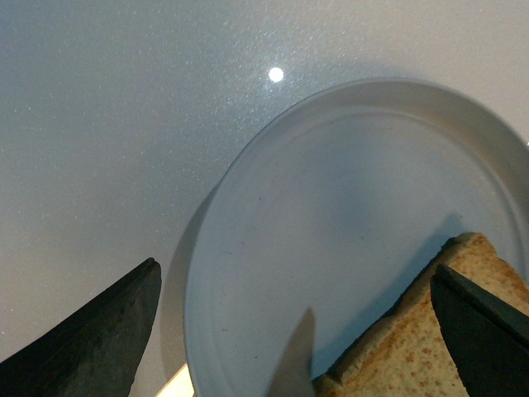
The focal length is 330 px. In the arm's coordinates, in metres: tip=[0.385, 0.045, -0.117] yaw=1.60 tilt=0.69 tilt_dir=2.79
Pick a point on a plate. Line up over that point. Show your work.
Plate: pixel (345, 194)
Spot straight below the gripper: (246, 261)
Error right in the picture ≈ 0.049 m
Error up in the picture ≈ 0.034 m
Picture right, in the arm's axes = (cos(yaw), sin(yaw)) = (cos(1.60), sin(1.60)) = (-0.029, 1.000)
Picture up, in the arm's axes = (-sin(yaw), cos(yaw)) = (-1.000, -0.029)
Move = error right × picture right + error up × picture up = 0.049 × (-0.029, 1.000) + 0.034 × (-1.000, -0.029) = (-0.035, 0.048) m
New position = tip + move = (0.385, 0.045) + (-0.035, 0.048) = (0.350, 0.093) m
Distance to move = √((-0.035)² + 0.048²) = 0.059 m
Lined up to begin with (within 0.02 m)? 0.059 ≥ 0.02, so no
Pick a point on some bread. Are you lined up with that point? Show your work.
Bread: pixel (401, 357)
Spot straight below the gripper: (246, 261)
Error right in the picture ≈ 0.064 m
Error up in the picture ≈ -0.040 m
Picture right, in the arm's axes = (cos(yaw), sin(yaw)) = (cos(1.60), sin(1.60)) = (-0.029, 1.000)
Picture up, in the arm's axes = (-sin(yaw), cos(yaw)) = (-1.000, -0.029)
Move = error right × picture right + error up × picture up = 0.064 × (-0.029, 1.000) + (-0.040) × (-1.000, -0.029) = (0.038, 0.065) m
New position = tip + move = (0.385, 0.045) + (0.038, 0.065) = (0.423, 0.110) m
Distance to move = √(0.038² + 0.065²) = 0.075 m
Lined up (within 0.02 m)? 0.075 ≥ 0.02, so no
